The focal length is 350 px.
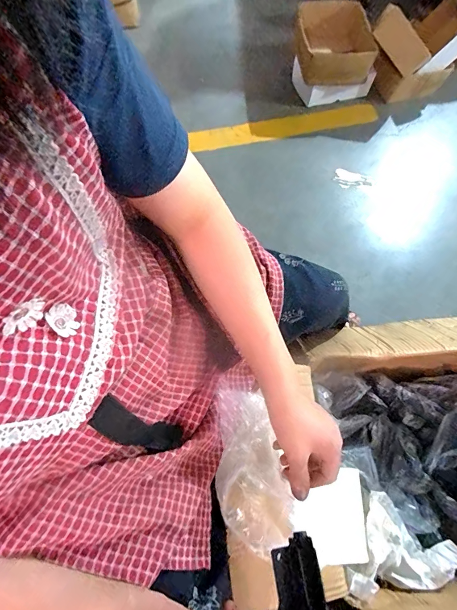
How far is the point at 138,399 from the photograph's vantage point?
352mm

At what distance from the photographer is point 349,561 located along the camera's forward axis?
518 mm

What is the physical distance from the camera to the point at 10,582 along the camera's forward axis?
314mm

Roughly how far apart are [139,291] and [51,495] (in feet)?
0.671

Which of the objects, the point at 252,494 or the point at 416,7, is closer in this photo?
the point at 252,494

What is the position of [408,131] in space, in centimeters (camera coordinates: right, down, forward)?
(75.7, -72.7, 147.1)

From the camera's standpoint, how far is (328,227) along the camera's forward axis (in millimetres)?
1321

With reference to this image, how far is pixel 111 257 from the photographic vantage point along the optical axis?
0.294 meters

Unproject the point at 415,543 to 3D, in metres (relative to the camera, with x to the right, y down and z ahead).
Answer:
(0.307, 0.392, 0.576)

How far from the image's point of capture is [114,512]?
1.169ft

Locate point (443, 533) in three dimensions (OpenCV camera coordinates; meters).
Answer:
(0.390, 0.414, 0.634)

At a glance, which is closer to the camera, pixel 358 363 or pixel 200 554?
pixel 200 554

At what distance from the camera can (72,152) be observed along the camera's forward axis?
20.2 cm

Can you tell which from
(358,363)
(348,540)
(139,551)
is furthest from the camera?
(358,363)

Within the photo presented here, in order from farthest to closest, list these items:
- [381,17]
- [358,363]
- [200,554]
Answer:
1. [381,17]
2. [358,363]
3. [200,554]

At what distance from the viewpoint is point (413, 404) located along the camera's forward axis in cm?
71.9

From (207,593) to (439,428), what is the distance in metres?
0.537

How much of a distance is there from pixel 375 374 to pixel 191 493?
1.672 feet

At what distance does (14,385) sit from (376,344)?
0.608 m

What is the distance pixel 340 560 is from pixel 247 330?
1.281 feet

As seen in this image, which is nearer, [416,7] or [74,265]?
[74,265]

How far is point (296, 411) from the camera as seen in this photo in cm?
38.6

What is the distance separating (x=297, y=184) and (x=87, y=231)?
1327 mm
